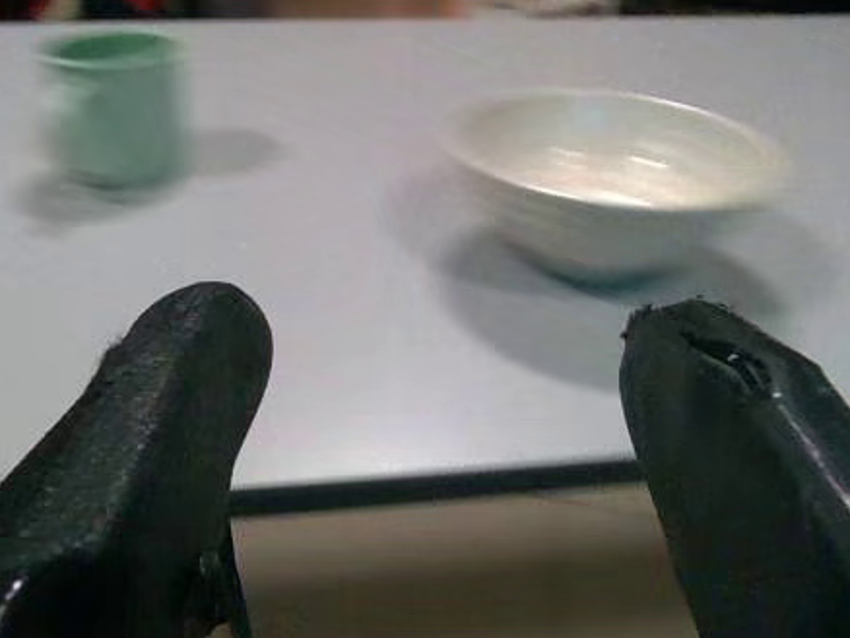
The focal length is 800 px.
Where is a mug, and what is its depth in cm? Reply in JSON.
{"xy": [113, 121], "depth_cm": 44.1}
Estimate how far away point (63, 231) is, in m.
0.434
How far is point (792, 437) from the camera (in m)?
0.067
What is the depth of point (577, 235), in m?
0.343
